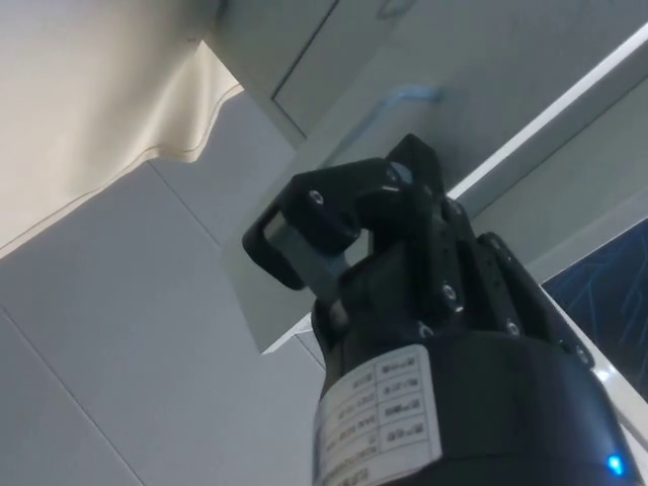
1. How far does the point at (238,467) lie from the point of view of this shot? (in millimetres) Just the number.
1199
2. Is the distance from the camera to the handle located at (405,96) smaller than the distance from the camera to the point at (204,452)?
Yes
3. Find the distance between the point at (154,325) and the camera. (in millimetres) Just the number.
1248
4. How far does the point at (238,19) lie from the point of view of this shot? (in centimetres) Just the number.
50.2
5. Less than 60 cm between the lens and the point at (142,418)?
No
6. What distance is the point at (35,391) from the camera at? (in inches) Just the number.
46.6
